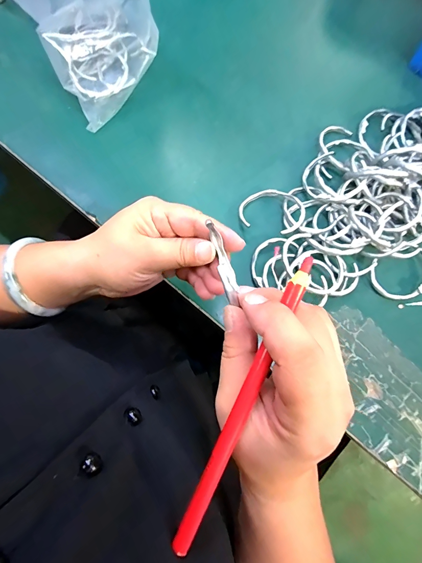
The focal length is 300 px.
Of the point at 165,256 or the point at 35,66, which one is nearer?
the point at 165,256

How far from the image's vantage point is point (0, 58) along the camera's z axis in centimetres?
37.3

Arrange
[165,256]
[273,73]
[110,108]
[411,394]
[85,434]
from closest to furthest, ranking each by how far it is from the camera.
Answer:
1. [85,434]
2. [165,256]
3. [411,394]
4. [110,108]
5. [273,73]

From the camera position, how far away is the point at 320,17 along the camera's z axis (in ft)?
1.419

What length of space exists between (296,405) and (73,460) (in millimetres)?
116

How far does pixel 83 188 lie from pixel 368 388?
37.2 centimetres

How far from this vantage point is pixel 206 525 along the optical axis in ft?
0.589

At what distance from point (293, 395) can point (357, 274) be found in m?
0.221

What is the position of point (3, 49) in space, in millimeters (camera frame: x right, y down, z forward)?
(-252, -282, 378)

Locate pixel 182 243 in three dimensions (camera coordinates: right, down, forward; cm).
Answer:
(-2.1, -2.7, 22.2)

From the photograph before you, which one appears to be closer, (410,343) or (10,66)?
(410,343)

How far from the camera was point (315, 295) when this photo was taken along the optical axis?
29.7 centimetres

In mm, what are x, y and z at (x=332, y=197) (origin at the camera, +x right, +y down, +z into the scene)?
(127, -87, 316)

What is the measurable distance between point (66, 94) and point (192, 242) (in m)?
0.269

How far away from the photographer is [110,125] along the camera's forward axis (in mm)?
354

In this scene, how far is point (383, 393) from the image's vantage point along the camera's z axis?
289mm

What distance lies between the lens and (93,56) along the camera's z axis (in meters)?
0.350

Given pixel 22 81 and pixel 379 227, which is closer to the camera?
pixel 379 227

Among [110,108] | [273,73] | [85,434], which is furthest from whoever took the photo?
[273,73]

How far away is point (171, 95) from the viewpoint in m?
0.358

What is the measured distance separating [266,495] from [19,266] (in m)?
0.232

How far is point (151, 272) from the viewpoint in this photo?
224 mm

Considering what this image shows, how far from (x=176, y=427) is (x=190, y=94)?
0.357 metres
